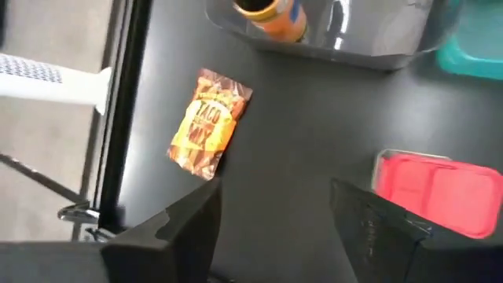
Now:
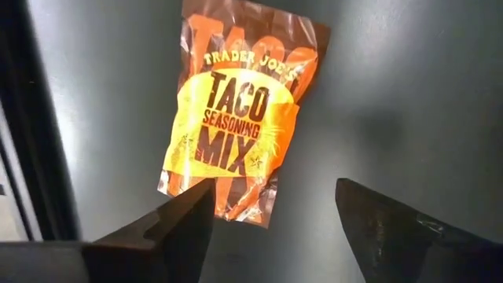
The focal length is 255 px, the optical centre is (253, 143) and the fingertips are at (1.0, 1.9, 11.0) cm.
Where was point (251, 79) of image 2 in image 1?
[215, 106]
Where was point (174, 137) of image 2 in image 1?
[180, 127]
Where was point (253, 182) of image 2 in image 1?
[207, 154]
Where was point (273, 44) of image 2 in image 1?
[227, 92]
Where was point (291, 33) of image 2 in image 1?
[235, 89]
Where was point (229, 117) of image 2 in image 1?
[203, 120]
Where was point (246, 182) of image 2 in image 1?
[204, 153]
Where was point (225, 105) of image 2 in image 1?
[203, 115]
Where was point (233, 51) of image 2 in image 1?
[211, 93]
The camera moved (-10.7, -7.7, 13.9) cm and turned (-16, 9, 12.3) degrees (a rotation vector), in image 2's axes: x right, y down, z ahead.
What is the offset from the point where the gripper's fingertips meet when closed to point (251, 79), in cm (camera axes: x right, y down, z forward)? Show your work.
Same point in image 1: (215, 106)
Lens distortion: small
Without the rotation = (215, 106) rotated by (16, -9, -12.3) degrees = (151, 40)
Parallax in x = 151 - 251 = -100 px
Pixels from centre = 151 - 253 = -102 px
Depth = (focal length * move right - pixels from centre * move ahead) / parallax = (255 * (-10.7) - (-102) * 13.9) / (-100) = (-2728.5 - (-1417.8)) / (-100) = -1310.7 / (-100) = 13.1 cm
Right of the camera = (x - centre x) * depth / focal length = (251 - 253) * 13.1 / 255 = -0.1 cm
Down from the camera = (y - centre y) * depth / focal length = (79 - 143) * 13.1 / 255 = -3.3 cm
From the fingertips = (right, down, depth) - fingertips = (-0.1, -3.3, 13.1) - (1.0, 1.9, 11.0) = (-1.1, -5.2, 2.1) cm
If I closed now, would that point be between the fingertips? no
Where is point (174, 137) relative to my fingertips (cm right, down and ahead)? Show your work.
Same point in image 1: (180, 127)
Lens distortion: small
Without the rotation = (180, 127) rotated by (16, -9, -12.3) degrees = (119, 72)
Parallax in y = 72 - 137 = -65 px
Pixels from centre = 72 - 143 = -71 px
Depth = (focal length * move down - pixels from centre * move ahead) / parallax = (255 * (-7.7) - (-71) * 13.9) / (-65) = (-1963.5 - (-986.9)) / (-65) = -976.6 / (-65) = 15.0 cm
Right of the camera = (x - centre x) * depth / focal length = (174 - 253) * 15.0 / 255 = -4.6 cm
Down from the camera = (y - centre y) * depth / focal length = (137 - 143) * 15.0 / 255 = -0.4 cm
From the fingertips = (right, down, depth) - fingertips = (-4.6, -0.4, 15.0) - (1.0, 1.9, 11.0) = (-5.6, -2.3, 4.0) cm
If I closed now, would that point be between the fingertips? no
